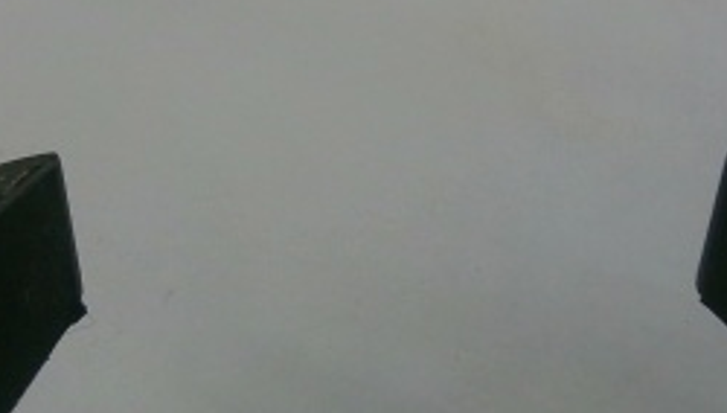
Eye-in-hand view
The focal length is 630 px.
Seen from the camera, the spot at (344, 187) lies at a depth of 0.204 m.
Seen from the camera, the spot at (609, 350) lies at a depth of 0.155 m.
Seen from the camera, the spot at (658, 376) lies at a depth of 0.150 m.
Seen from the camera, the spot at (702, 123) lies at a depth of 0.221 m.
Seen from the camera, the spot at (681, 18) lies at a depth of 0.278 m.
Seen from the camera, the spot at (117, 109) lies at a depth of 0.242 m.
